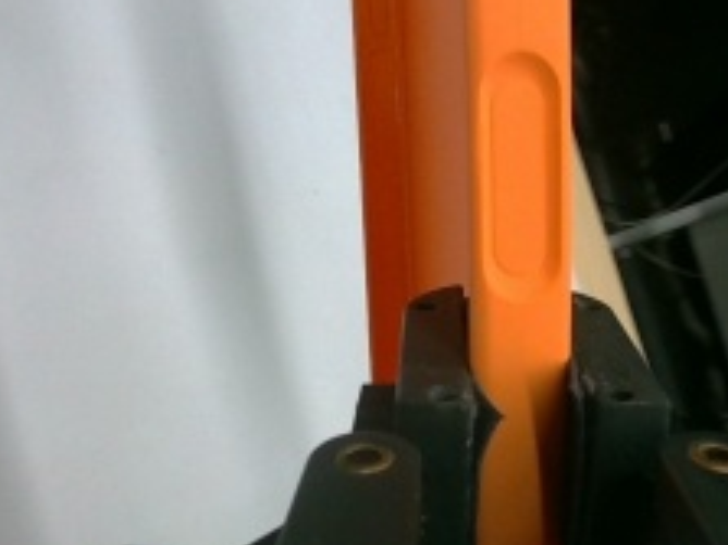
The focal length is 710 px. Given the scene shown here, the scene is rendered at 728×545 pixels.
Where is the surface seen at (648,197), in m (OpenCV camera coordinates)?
(0.808, -0.214, 1.951)

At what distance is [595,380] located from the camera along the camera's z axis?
7.6 centimetres

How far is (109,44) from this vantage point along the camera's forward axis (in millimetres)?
246

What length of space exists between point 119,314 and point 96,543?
0.064 metres

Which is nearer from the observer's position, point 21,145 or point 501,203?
point 501,203

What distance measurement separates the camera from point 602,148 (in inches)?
76.14

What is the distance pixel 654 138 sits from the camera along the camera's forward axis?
1873 mm

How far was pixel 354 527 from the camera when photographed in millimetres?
60

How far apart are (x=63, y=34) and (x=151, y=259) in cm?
7.6

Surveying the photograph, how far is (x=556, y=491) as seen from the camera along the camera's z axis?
0.265ft

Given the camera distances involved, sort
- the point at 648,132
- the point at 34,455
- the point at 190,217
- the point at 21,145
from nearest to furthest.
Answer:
the point at 34,455
the point at 21,145
the point at 190,217
the point at 648,132

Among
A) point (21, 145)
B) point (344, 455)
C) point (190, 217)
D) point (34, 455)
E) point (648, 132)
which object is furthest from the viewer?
point (648, 132)

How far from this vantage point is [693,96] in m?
1.774

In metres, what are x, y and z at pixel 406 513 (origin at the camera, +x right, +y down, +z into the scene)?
(0.004, 0.022, 0.062)

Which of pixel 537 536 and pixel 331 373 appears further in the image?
pixel 331 373

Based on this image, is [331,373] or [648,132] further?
[648,132]

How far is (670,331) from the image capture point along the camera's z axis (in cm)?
188.0

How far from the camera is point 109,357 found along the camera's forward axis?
0.212m

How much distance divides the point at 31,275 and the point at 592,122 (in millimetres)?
1942

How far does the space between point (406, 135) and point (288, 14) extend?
213 mm

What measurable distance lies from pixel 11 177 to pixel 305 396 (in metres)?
0.112

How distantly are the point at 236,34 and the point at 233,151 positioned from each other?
2.04 inches

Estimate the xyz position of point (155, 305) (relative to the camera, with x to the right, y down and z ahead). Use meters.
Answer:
(-0.064, 0.010, 0.227)
